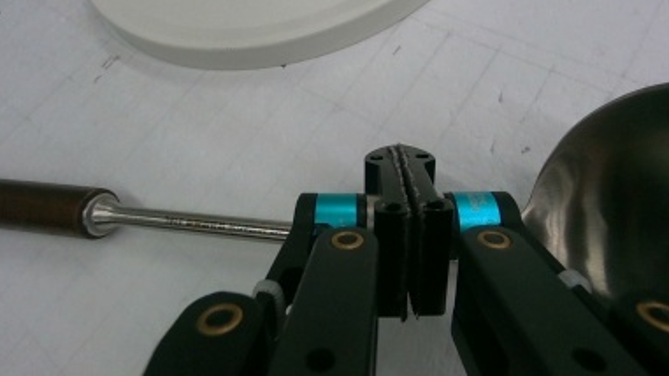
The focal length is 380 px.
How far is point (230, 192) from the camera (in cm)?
13.1
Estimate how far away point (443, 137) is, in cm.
12.6
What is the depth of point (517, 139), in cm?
12.1
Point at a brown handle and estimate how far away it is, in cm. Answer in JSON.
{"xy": [27, 204], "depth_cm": 12.7}
